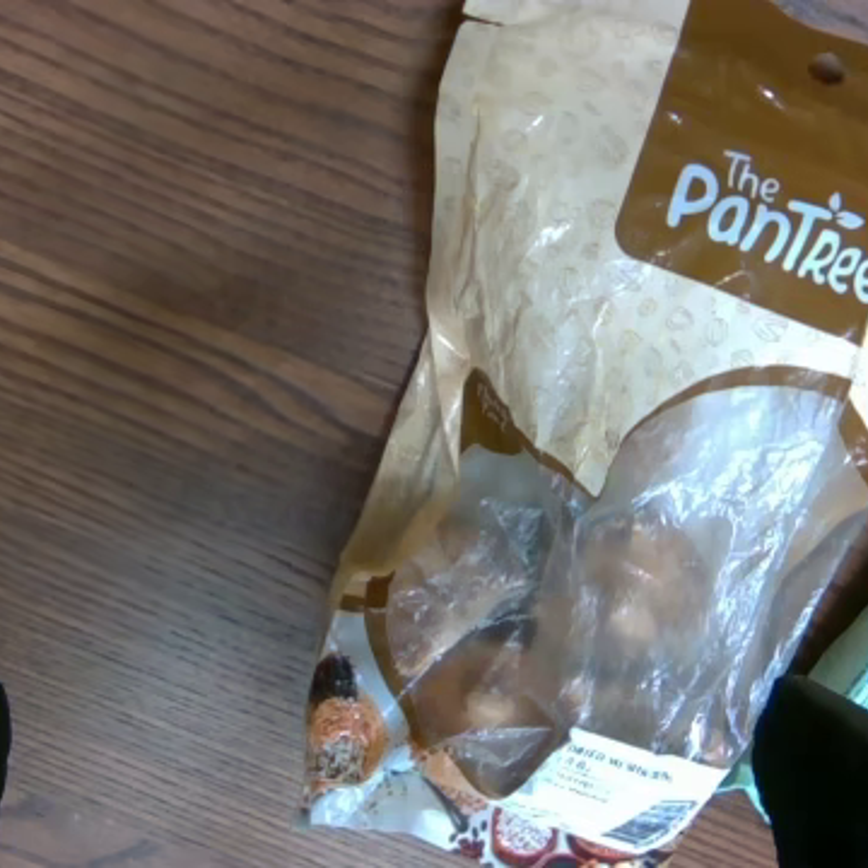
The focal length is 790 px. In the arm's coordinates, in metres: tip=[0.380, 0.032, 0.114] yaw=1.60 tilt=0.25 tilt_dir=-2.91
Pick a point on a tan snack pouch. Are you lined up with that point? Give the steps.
Tan snack pouch: at (678, 485)
Where the gripper would land: (386, 470)
Gap right in the picture ≈ 0.066 m
Gap up in the picture ≈ 0.005 m
Picture right, in the arm's axes = (cos(yaw), sin(yaw)) = (cos(1.60), sin(1.60)) = (-0.029, 1.000)
Picture up, in the arm's axes = (-sin(yaw), cos(yaw)) = (-1.000, -0.029)
Move = gap right × picture right + gap up × picture up = 0.066 × (-0.029, 1.000) + 0.005 × (-1.000, -0.029) = (-0.007, 0.066) m
Target = tip + move = (0.380, 0.032) + (-0.007, 0.066) = (0.373, 0.098) m
Length of the move = √((-0.007)² + 0.066²) = 0.066 m
Lined up (within 0.02 m)? 0.066 ≥ 0.02, so no
